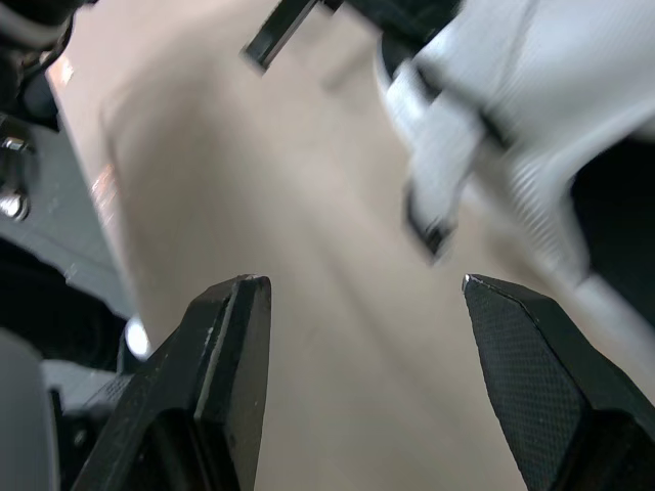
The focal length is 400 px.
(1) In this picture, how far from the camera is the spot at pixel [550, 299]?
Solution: The distance between the lens and the spot at pixel [550, 299] is 7.8 cm.
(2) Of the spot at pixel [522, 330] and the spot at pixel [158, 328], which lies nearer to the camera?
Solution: Comparing the spot at pixel [522, 330] and the spot at pixel [158, 328], the smaller distance from the camera belongs to the spot at pixel [522, 330].
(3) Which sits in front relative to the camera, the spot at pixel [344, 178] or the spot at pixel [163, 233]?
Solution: Comparing the spot at pixel [344, 178] and the spot at pixel [163, 233], the smaller distance from the camera belongs to the spot at pixel [344, 178].
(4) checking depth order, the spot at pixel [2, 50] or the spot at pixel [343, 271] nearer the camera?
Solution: The nearer to the camera, of the spot at pixel [2, 50] and the spot at pixel [343, 271], is the spot at pixel [343, 271].
